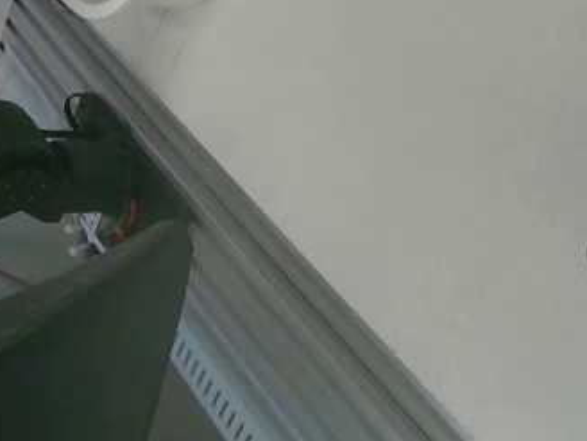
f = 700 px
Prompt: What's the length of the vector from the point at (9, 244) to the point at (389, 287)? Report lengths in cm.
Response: about 53.9cm

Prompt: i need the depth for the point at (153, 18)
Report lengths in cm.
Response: about 63.2cm

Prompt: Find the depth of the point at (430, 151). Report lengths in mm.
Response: about 422mm

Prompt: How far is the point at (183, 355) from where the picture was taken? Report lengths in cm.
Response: about 60.5cm

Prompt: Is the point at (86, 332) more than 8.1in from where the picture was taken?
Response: no

